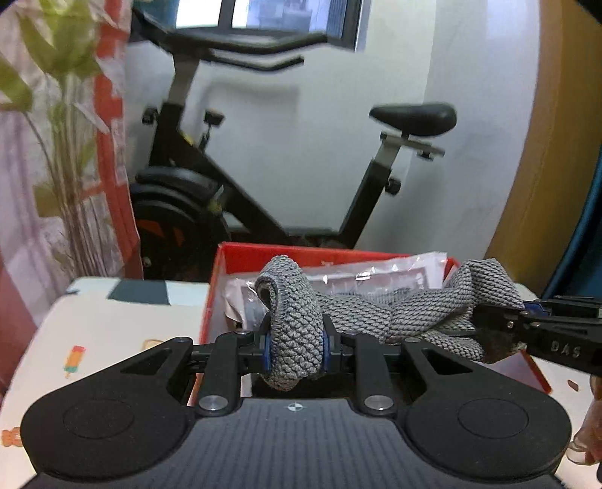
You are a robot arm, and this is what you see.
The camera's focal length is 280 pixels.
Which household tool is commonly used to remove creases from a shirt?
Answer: A clothes iron
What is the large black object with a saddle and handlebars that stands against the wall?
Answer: An exercise bike
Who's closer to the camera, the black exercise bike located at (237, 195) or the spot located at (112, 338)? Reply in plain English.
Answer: It looks like the spot located at (112, 338) is nearer.
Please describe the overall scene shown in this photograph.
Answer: A black gripper in the foreground holds a grey, textured piece of fabric above a red-rimmed container that also holds clear plastic packaging. The container rests on a light surface with colourful printed designs. Behind it are a pale wall, a window and patterned fabric with a plant design, along with fitness equipment.
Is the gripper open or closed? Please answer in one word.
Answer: Closed
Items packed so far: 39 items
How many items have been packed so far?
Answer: A total of 39 items have been packed so far.
